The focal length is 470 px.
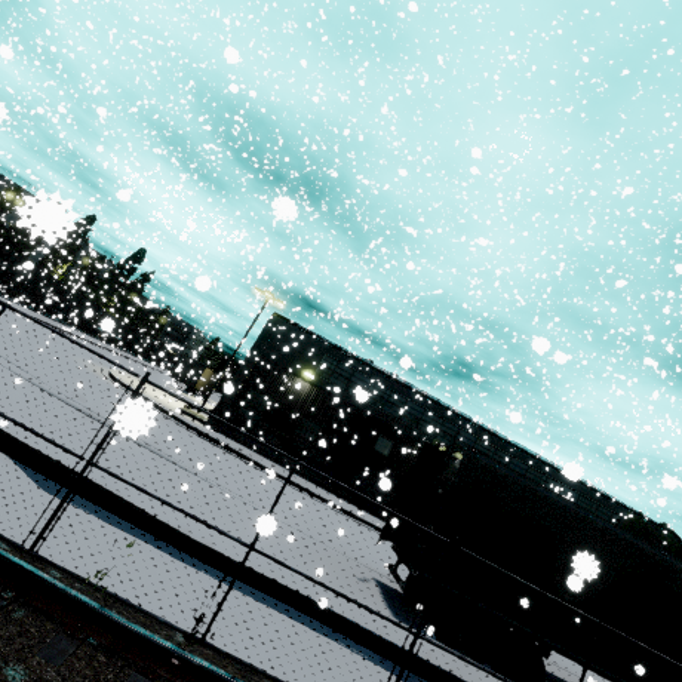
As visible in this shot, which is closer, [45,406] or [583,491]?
[45,406]

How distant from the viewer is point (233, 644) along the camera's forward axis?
5.74 meters

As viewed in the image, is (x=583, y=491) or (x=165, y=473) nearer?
(x=165, y=473)

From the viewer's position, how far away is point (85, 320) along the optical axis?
67503 millimetres

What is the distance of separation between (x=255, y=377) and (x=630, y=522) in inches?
1026

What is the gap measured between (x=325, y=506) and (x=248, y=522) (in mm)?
13572

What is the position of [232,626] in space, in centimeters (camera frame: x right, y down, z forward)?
(-132, 351, 617)

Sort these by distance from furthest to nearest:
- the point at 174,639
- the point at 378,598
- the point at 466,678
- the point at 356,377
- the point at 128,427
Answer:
the point at 356,377, the point at 378,598, the point at 466,678, the point at 174,639, the point at 128,427

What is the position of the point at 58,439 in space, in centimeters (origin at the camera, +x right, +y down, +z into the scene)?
(-537, 187, 960)

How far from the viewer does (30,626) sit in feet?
13.3

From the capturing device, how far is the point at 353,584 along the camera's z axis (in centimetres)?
1059

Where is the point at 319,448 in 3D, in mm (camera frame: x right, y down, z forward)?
(-1190, 6476, 29324)

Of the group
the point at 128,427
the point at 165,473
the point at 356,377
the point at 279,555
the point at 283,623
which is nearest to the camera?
the point at 128,427

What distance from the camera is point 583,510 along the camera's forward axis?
10383mm

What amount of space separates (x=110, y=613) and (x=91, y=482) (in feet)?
14.7

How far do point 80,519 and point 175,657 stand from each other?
137 inches

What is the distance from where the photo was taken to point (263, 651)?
5940 millimetres

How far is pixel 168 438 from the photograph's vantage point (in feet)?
58.5

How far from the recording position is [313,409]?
2734 centimetres

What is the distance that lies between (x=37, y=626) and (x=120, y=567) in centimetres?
218

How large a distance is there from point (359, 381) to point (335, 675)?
2419 cm

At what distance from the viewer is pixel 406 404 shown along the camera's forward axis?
100 feet

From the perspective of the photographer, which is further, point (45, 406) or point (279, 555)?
point (45, 406)
